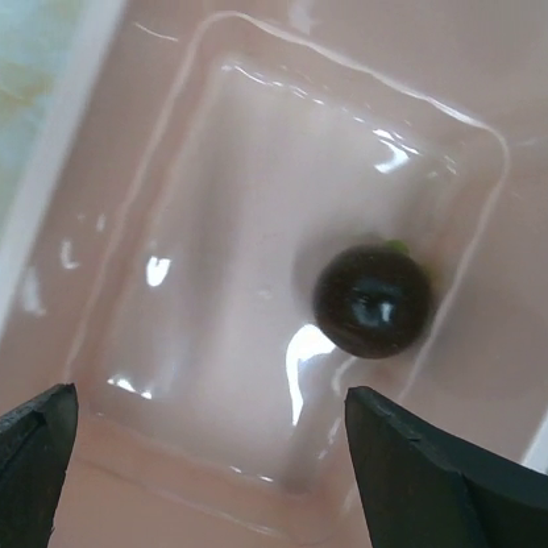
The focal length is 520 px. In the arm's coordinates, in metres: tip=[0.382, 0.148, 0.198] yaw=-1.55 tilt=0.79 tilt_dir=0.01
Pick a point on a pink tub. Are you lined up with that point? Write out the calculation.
Pink tub: at (200, 527)
Spot straight below the gripper: (213, 327)
Error right in the image ≈ -0.007 m
Error up in the image ≈ -0.105 m
Image right, in the arm's axes = (cos(yaw), sin(yaw)) = (cos(-1.55), sin(-1.55)) = (0.021, -1.000)
Image up, in the arm's axes = (-sin(yaw), cos(yaw)) = (1.000, 0.021)
Move = error right × image right + error up × image up = -0.007 × (0.021, -1.000) + (-0.105) × (1.000, 0.021) = (-0.105, 0.005) m
New position = tip + move = (0.382, 0.148) + (-0.105, 0.005) = (0.277, 0.153) m
Length of the move = √((-0.105)² + 0.005²) = 0.105 m
Lined up (within 0.02 m)? 0.105 ≥ 0.02, so no
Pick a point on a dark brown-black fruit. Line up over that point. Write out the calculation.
Dark brown-black fruit: at (373, 301)
Spot straight below the gripper: (213, 327)
Error right in the image ≈ 0.082 m
Error up in the image ≈ 0.020 m
Image right, in the arm's axes = (cos(yaw), sin(yaw)) = (cos(-1.55), sin(-1.55)) = (0.021, -1.000)
Image up, in the arm's axes = (-sin(yaw), cos(yaw)) = (1.000, 0.021)
Move = error right × image right + error up × image up = 0.082 × (0.021, -1.000) + 0.020 × (1.000, 0.021) = (0.022, -0.082) m
New position = tip + move = (0.382, 0.148) + (0.022, -0.082) = (0.404, 0.066) m
Length of the move = √(0.022² + (-0.082)²) = 0.085 m
Lined up already (within 0.02 m)? 0.085 ≥ 0.02, so no
